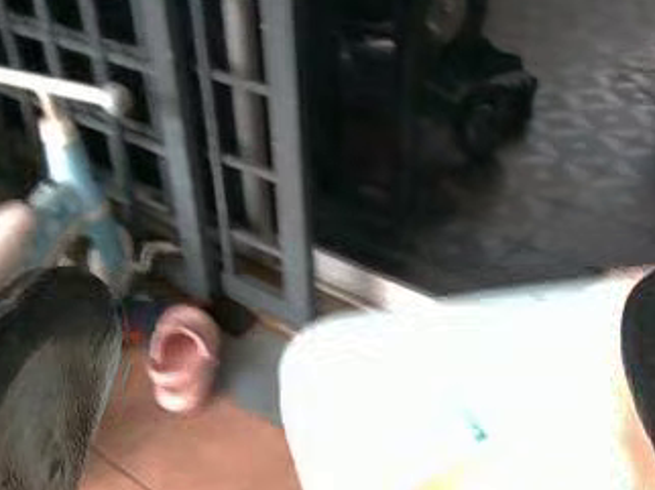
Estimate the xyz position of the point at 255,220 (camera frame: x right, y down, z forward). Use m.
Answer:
(-0.110, -0.037, 1.262)

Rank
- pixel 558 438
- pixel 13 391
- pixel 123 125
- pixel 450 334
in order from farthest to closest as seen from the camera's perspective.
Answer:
pixel 123 125, pixel 450 334, pixel 558 438, pixel 13 391

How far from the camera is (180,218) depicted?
4.241ft

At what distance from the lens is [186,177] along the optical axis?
4.075ft

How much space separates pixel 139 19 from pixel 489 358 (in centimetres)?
95.9

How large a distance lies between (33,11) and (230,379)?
68.9 centimetres

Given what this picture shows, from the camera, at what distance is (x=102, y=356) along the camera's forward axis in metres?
0.099

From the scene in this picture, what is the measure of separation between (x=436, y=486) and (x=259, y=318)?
99.9cm

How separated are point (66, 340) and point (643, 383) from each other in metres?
0.066

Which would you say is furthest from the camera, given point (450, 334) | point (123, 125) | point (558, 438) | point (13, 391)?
point (123, 125)

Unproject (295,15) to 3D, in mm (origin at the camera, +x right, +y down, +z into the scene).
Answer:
(-38, -280, 1013)

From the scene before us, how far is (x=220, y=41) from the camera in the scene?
115.0 centimetres

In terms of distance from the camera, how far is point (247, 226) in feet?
4.239

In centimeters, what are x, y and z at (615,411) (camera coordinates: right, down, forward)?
(10.7, 6.2, 30.5)

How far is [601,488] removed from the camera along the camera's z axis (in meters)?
0.301

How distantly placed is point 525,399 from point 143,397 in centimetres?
98.1

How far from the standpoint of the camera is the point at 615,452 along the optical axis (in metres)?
0.302

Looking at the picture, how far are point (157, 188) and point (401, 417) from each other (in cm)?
104.7

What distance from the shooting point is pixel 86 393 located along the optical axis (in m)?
0.092

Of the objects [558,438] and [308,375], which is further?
[308,375]

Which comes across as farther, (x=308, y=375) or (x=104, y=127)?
(x=104, y=127)

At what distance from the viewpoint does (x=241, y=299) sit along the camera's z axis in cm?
133.2
